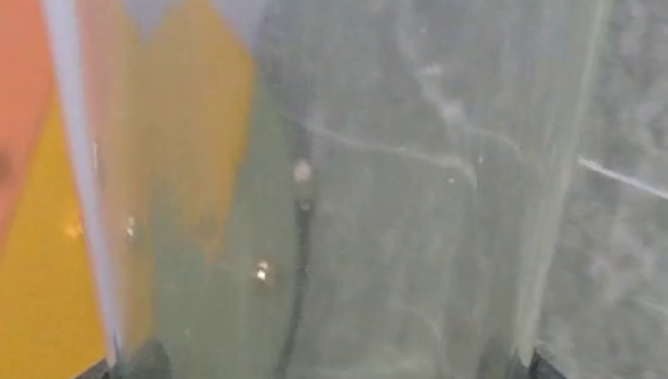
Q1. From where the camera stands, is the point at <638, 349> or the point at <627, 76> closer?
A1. The point at <638, 349>, I think.

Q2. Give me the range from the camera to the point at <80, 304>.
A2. I'd say 39.1 cm.

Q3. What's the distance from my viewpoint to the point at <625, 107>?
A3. Roughly 36.7 cm.

